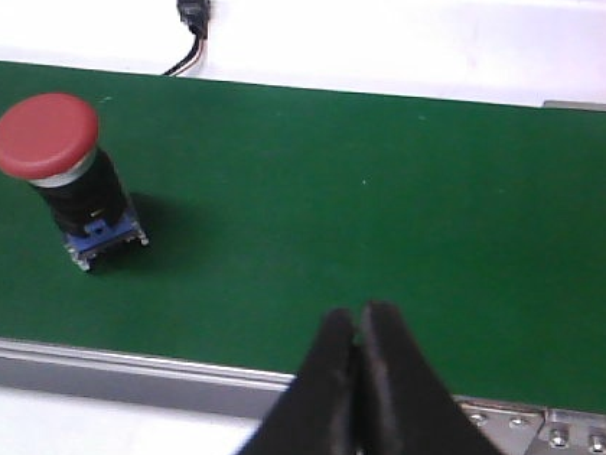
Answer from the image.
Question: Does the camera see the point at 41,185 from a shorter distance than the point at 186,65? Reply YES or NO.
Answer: YES

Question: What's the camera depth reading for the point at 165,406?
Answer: 0.355 metres

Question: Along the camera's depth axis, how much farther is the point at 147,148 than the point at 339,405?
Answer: 0.265 metres

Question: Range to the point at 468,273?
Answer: 0.301 metres

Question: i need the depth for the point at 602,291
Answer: 0.290 metres

